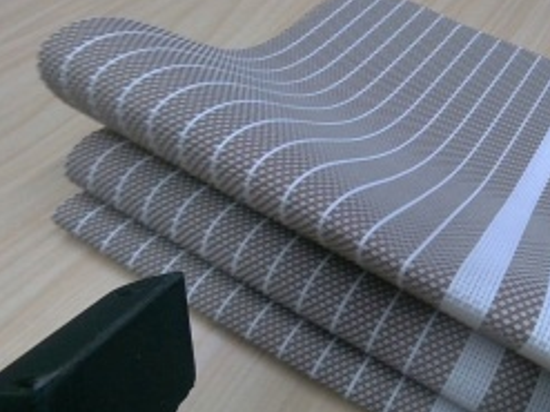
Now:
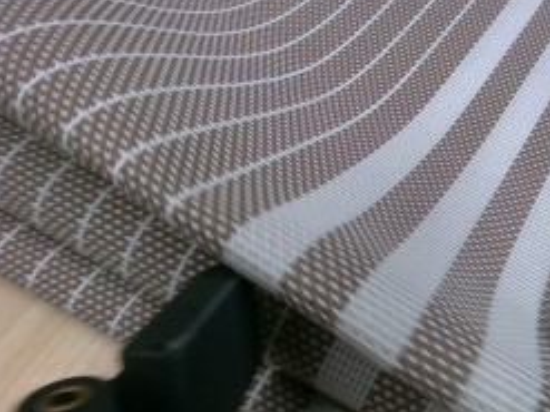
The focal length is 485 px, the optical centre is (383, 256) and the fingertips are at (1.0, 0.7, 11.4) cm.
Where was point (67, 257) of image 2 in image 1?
[248, 295]
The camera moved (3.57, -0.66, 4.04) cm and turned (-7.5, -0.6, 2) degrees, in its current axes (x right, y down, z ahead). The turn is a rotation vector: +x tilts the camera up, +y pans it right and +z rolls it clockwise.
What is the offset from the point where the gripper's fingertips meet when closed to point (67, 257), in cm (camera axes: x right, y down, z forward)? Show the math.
Same point in image 1: (248, 295)
Lens distortion: small
With the camera's turn undone = (248, 295) rotated by (7.5, 0.6, -2) degrees = (254, 236)
Parallax in x = 254 - 67 = 187 px
Pixels from centre = 254 - 383 = -129 px
Depth = (focal length × move right - pixels from centre × move ahead) / parallax = (485 × 3.57 - (-129) × 4.04) / 187 = (1731.45 - (-521.16)) / 187 = 2252.61 / 187 = 12.0 cm
Right of the camera = (x - centre x) × depth / focal length = (67 - 383) × 12.0 / 485 = -7.8 cm
Down from the camera = (y - centre y) × depth / focal length = (257 - 256) × 12.0 / 485 = 0.0 cm
Offset = (right, down, depth) - fingertips = (-7.8, 0.0, 12.0) - (1.0, 0.7, 11.4) = (-8.8, -0.7, 0.6) cm
Would closing now pinch that exact spot? no
